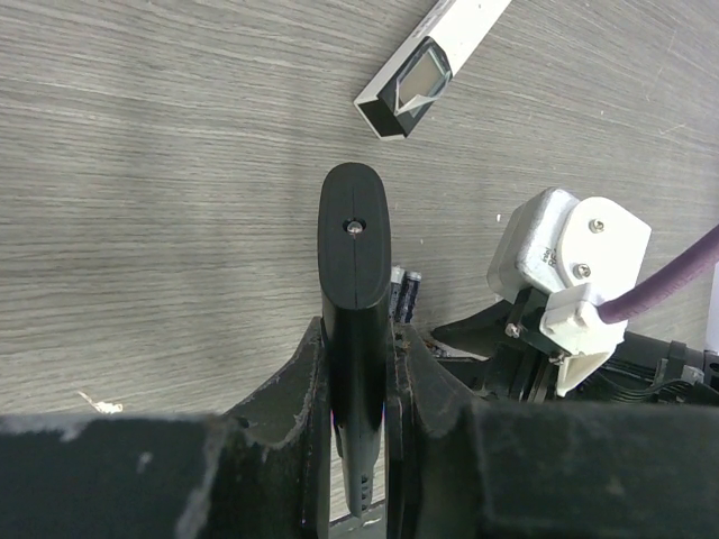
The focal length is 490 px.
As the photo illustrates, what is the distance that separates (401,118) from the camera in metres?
0.26

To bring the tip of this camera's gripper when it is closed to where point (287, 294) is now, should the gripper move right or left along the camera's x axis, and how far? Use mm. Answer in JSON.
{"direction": "left", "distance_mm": 40}

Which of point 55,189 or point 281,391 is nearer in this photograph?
point 281,391

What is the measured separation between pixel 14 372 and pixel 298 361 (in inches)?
5.86

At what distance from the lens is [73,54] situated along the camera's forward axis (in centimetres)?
19.0

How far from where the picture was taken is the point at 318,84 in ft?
0.84

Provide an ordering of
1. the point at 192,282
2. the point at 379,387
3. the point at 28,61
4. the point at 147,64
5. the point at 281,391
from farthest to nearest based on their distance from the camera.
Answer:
the point at 192,282 → the point at 147,64 → the point at 28,61 → the point at 379,387 → the point at 281,391

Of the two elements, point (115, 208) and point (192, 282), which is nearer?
point (115, 208)

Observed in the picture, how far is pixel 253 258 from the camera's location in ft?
0.81

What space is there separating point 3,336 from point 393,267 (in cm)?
19.2

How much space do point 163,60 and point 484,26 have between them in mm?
189

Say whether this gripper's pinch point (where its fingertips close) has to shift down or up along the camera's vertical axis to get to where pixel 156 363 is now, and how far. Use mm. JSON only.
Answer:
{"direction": "down", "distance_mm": 24}

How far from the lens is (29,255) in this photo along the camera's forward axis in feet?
0.62

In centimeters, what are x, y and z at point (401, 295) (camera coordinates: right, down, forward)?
(2.7, 1.7, 30.4)

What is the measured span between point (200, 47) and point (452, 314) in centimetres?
22.6

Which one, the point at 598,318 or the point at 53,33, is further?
the point at 53,33

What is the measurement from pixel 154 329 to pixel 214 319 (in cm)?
2.7

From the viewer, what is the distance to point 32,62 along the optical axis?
18.3 cm

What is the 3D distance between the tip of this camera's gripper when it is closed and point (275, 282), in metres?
0.12

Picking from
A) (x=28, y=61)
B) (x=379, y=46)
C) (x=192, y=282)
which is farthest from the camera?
(x=379, y=46)

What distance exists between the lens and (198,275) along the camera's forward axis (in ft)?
0.75

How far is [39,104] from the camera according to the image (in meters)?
0.19

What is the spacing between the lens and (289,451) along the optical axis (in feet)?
0.14

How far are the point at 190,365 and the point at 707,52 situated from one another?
68.0 centimetres

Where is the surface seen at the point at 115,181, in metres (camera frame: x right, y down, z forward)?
(-0.101, -0.037, 0.204)

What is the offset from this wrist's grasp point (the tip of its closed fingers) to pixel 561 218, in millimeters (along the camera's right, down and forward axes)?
(69, -37, 20)

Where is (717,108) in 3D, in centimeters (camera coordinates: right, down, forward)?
(46.8, -21.1, 61.2)
